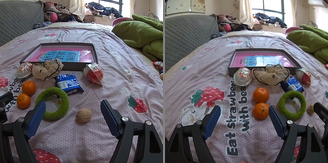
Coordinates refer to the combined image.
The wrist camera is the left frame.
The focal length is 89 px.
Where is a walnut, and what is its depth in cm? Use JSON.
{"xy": [84, 115], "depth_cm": 16.0}
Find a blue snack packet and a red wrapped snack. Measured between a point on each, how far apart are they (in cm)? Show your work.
Blue snack packet: at (69, 85), depth ≈ 21.5 cm
Red wrapped snack: at (94, 73), depth ≈ 22.0 cm
Difference across the image ≈ 6.9 cm
Depth difference = 22.0 - 21.5 = 0.5 cm
Straight-line distance = sqrt(difference across the image^2 + depth difference^2) = sqrt(6.9^2 + 0.5^2) = 6.9 cm
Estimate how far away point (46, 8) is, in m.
1.507
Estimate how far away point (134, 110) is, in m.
0.172
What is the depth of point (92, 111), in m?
0.185
